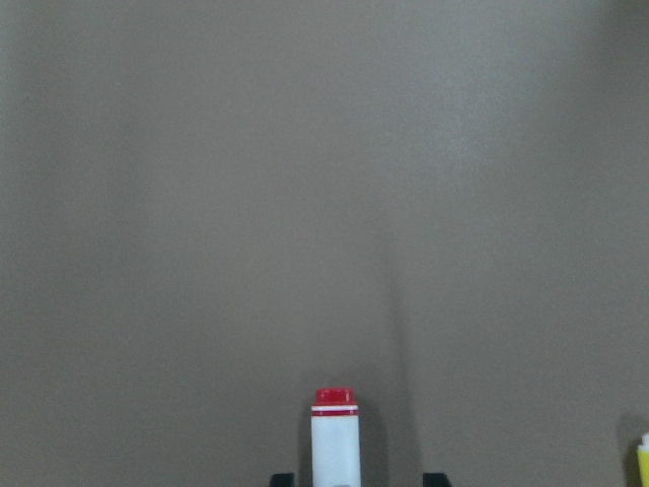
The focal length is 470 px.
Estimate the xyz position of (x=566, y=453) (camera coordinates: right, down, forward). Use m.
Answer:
(0.082, 0.070, 0.159)

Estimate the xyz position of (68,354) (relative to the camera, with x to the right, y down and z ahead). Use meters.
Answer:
(-0.091, 0.039, 0.167)

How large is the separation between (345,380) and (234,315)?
47 millimetres

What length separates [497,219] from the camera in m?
0.186

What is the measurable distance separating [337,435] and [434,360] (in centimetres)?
4.5

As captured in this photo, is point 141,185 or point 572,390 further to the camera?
point 141,185

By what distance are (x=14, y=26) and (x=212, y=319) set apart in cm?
16.2

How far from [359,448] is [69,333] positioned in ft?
0.360

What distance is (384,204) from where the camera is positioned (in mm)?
188

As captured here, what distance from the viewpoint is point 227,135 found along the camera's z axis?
19.6 centimetres

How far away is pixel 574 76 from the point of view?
209 millimetres

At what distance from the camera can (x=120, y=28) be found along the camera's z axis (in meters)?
0.210

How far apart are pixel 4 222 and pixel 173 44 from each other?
4.03 inches

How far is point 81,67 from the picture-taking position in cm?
20.3

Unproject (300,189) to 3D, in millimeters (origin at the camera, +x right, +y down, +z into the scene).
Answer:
(-10, -23, 189)

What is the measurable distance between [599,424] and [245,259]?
0.139m

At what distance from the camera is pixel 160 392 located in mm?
164

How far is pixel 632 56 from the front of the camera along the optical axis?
21.3 centimetres

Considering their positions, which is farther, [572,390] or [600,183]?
[600,183]

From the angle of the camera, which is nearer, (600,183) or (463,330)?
(463,330)

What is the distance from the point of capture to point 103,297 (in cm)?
17.3
